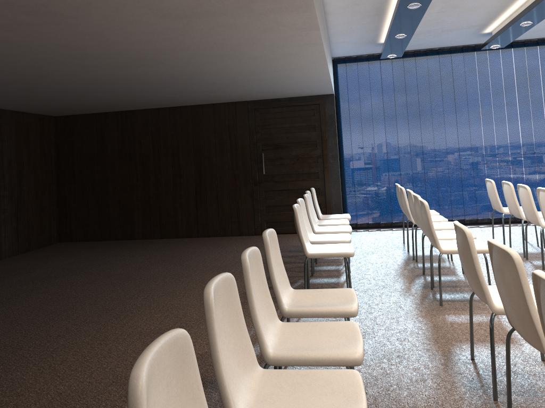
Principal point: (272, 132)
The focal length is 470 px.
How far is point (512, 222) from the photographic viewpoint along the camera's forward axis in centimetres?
806

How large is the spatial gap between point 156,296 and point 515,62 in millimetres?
6943

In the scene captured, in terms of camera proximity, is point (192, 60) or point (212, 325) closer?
point (212, 325)

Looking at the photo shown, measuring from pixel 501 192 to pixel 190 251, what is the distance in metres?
5.31

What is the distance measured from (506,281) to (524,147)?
679 cm

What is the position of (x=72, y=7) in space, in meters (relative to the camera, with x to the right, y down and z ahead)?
(-1.37, -0.85, 3.19)

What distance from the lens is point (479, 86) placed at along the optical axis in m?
8.13

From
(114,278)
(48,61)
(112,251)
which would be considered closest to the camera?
(48,61)

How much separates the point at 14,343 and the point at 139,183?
5.16 meters

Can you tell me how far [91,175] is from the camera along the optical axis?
897cm

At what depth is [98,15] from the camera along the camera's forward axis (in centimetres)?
339

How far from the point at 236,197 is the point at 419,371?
5.88 meters

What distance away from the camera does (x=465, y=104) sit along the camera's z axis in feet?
26.9

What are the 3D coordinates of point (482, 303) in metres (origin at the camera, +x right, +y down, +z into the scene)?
(1.80, 1.47, 4.00)

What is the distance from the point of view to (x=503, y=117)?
8081mm

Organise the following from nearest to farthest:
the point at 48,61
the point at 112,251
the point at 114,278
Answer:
the point at 48,61
the point at 114,278
the point at 112,251

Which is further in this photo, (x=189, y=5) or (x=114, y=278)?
(x=114, y=278)

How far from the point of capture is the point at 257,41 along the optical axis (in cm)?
438

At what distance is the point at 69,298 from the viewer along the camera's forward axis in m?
4.97

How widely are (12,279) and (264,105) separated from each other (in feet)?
15.5

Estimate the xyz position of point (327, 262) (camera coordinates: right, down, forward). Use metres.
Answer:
(0.69, 1.66, 5.94)

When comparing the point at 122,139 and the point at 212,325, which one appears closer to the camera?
the point at 212,325

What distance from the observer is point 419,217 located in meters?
4.78
